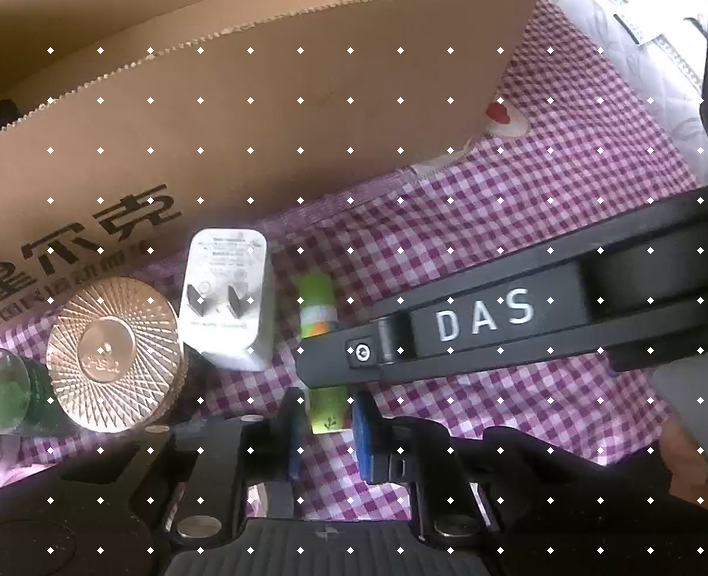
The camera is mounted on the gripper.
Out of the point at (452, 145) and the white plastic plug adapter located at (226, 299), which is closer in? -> The white plastic plug adapter located at (226, 299)
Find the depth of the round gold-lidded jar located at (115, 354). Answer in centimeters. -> Roughly 14.7 centimetres
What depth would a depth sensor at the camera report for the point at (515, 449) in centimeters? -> Roughly 8.5 centimetres
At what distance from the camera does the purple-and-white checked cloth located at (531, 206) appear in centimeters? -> Roughly 22.6 centimetres
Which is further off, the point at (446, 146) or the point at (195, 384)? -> The point at (446, 146)
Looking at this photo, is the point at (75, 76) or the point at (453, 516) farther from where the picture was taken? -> The point at (75, 76)
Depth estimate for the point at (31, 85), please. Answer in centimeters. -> Roughly 23.1 centimetres
